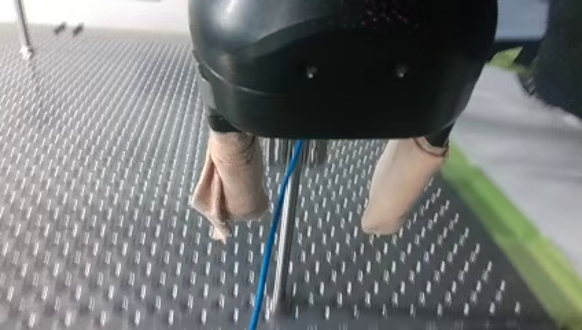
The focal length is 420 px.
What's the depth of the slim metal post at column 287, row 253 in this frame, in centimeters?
Around 25.4 cm.
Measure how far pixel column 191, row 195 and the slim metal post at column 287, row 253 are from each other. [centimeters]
Estimated: 14.5 cm.
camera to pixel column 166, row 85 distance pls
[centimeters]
57.2 cm, roughly.
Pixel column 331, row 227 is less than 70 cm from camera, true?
Yep.
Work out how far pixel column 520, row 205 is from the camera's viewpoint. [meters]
Depth: 0.410 m.
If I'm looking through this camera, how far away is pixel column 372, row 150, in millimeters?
Approximately 474 mm.
